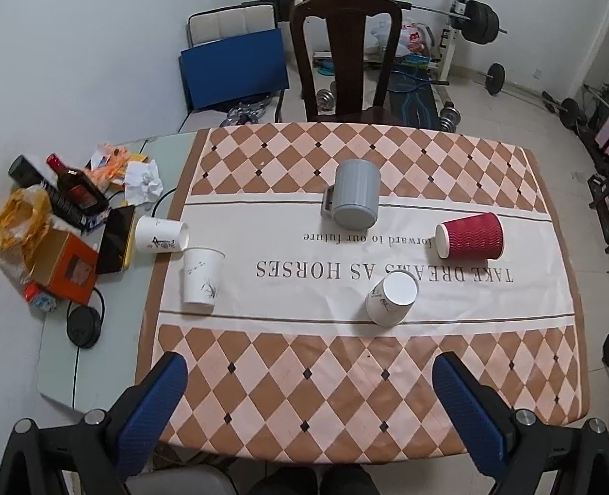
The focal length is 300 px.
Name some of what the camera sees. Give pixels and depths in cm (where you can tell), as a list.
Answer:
- checkered tablecloth (354,389): 40.8 cm
- red ribbed paper cup (471,237): 44.0 cm
- barbell rack (466,25)
- white paper cup (392,299): 38.2 cm
- dark wooden chair (347,59): 94.8 cm
- bottle (78,185): 50.3 cm

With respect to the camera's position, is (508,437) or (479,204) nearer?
(508,437)

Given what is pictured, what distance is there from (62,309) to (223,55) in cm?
111.8

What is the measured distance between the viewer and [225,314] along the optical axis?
1.551ft

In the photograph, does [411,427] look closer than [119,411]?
No

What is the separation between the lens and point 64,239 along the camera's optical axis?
42.4cm

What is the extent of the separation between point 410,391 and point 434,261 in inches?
8.99

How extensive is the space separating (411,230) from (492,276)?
0.18 meters

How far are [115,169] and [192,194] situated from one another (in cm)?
24.9

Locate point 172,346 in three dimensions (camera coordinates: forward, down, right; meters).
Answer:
(0.449, 0.165, -0.224)

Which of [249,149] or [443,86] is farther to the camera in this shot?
[443,86]

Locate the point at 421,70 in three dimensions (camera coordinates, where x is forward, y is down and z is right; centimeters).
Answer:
(166.5, -122.9, 79.2)

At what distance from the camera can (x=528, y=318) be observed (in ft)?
1.42

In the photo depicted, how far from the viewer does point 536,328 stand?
422 millimetres

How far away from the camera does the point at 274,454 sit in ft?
1.20

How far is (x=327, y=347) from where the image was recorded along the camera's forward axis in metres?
0.44

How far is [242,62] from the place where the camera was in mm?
1079

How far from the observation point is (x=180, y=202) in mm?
586
